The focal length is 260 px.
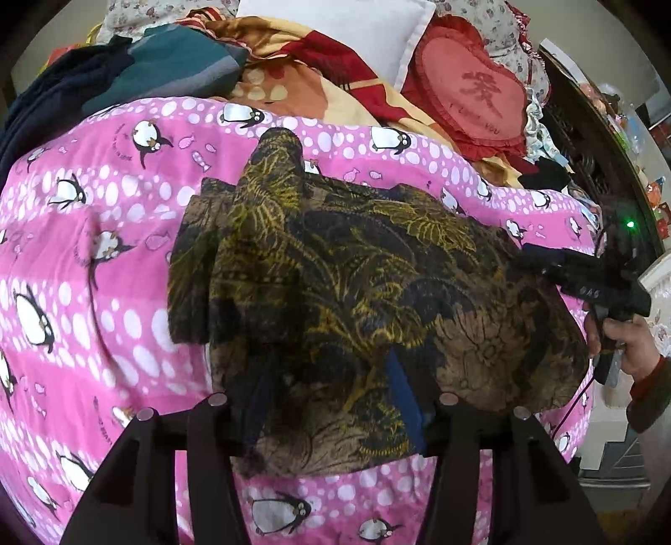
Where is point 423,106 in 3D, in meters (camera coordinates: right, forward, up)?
(0.217, 0.487, 0.421)

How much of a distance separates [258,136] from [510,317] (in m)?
0.306

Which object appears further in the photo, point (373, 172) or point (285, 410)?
point (373, 172)

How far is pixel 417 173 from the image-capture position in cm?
28.6

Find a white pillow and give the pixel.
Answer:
(344,29)

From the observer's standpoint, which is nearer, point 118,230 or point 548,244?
point 118,230

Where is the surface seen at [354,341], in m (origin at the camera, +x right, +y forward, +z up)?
(0.011, 0.131, -0.031)

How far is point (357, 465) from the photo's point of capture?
13.2 cm

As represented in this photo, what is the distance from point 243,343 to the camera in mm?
113

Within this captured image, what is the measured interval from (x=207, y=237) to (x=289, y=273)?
51 mm

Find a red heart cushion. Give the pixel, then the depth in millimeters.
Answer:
(474, 92), 413 millimeters

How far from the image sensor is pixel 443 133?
0.326 m

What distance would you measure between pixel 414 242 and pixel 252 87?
1.306 feet

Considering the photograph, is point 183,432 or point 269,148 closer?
point 183,432

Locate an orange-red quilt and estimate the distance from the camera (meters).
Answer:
[310, 79], 0.320 meters

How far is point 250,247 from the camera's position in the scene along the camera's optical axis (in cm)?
12.6

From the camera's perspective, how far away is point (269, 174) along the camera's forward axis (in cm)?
14.7

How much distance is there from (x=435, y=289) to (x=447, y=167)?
224 millimetres

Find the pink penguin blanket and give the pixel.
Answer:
[105,260]

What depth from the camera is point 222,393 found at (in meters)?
0.075

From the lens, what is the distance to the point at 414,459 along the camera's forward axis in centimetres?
19.9
